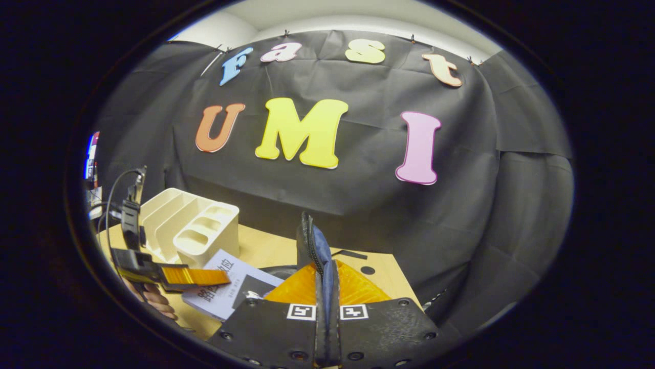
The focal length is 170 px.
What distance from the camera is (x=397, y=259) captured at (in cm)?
67.1

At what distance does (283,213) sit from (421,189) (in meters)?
0.56

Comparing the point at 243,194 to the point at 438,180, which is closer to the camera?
the point at 438,180

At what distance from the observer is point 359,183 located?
0.60 meters

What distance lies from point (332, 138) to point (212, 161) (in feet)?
2.04

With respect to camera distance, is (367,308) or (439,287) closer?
(367,308)

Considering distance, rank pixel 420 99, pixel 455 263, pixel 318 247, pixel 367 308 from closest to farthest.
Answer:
pixel 367 308
pixel 318 247
pixel 420 99
pixel 455 263

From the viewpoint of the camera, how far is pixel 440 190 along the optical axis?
534 mm

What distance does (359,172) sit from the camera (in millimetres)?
596

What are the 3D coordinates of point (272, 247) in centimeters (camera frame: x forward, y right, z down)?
(63.8, -20.7, 22.0)

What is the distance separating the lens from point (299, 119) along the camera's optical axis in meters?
0.62

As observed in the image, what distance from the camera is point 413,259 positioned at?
638 mm

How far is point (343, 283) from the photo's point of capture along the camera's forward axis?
0.324 feet

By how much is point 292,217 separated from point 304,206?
7.7 cm

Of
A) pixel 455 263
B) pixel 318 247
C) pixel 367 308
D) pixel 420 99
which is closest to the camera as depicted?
pixel 367 308

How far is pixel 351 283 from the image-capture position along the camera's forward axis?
0.10 m

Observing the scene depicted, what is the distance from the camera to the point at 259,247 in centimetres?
61.6

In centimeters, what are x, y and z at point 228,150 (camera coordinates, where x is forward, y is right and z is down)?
(69.0, -45.7, -27.2)

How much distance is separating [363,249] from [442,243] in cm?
36.8

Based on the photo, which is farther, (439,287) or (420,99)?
(439,287)

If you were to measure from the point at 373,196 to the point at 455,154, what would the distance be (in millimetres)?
393

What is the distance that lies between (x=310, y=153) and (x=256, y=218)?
0.41 metres

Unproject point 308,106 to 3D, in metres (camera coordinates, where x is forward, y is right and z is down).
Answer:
(0.599, -0.061, -0.436)
